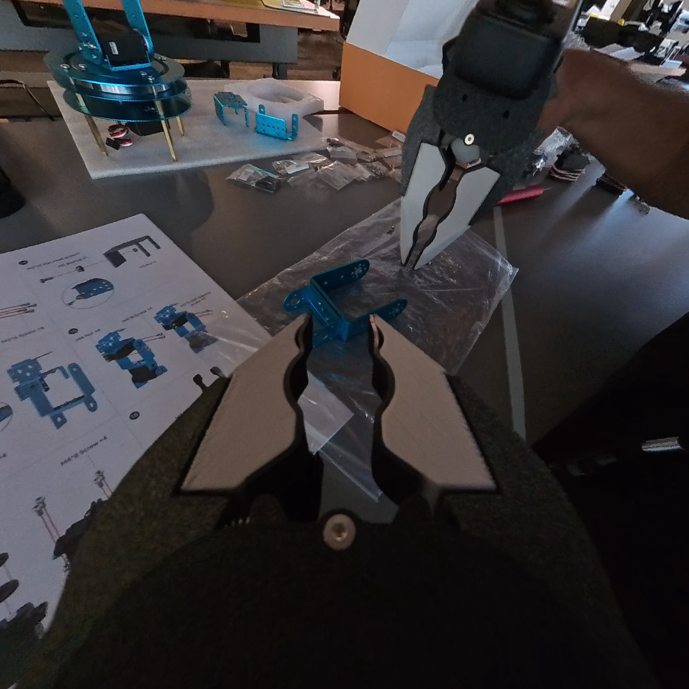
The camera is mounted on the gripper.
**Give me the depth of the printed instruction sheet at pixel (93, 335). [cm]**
Roughly 20.5 cm from the viewpoint.

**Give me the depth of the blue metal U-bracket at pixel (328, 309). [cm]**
Roughly 22.5 cm from the viewpoint.

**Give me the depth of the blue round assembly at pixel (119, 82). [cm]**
Roughly 27.1 cm from the viewpoint.

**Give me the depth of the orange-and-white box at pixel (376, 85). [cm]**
Roughly 47.9 cm from the viewpoint.

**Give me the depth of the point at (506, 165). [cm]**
Roughly 21.4 cm from the viewpoint.

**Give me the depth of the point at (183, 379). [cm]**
Roughly 19.6 cm from the viewpoint.

